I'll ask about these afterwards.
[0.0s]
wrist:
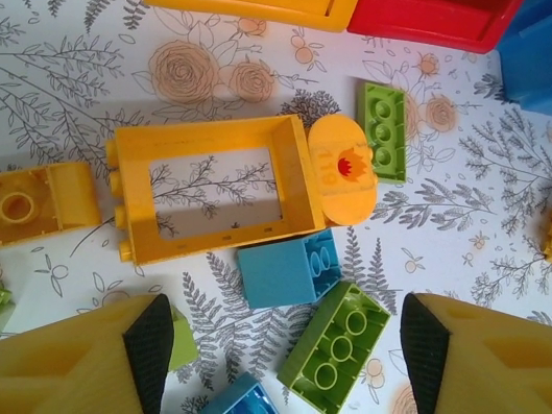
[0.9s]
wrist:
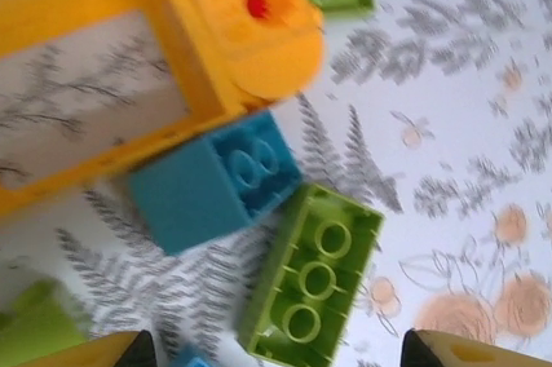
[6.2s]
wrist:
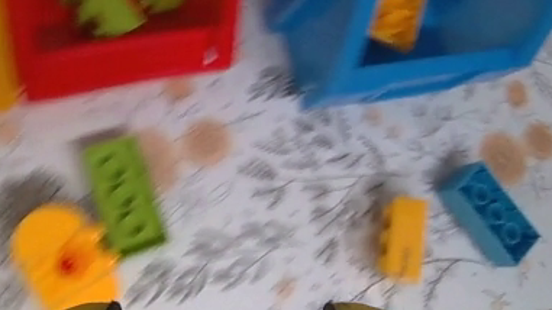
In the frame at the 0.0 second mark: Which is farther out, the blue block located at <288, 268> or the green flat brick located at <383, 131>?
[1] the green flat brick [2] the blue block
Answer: [1] the green flat brick
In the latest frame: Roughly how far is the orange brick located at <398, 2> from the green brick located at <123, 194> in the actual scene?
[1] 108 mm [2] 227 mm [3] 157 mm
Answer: [2] 227 mm
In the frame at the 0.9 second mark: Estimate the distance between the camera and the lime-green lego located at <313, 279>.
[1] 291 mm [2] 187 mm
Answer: [2] 187 mm
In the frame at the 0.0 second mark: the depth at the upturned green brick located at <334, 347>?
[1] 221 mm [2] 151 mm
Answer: [1] 221 mm
